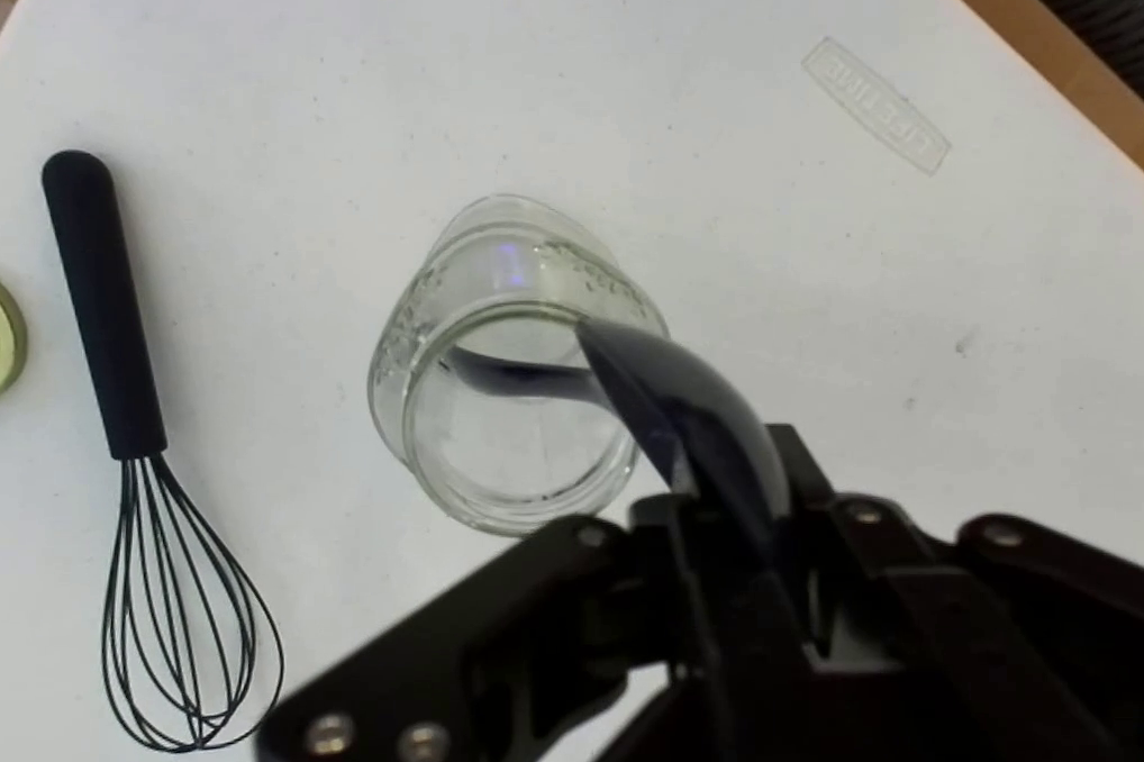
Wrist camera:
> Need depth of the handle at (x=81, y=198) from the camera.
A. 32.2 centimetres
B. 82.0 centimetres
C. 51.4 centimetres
A. 32.2 centimetres
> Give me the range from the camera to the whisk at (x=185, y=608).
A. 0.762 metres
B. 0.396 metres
B. 0.396 metres
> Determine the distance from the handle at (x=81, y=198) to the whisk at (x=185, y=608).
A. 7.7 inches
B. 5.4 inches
A. 7.7 inches
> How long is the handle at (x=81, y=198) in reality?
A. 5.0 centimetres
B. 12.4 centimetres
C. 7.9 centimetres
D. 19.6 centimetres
B. 12.4 centimetres
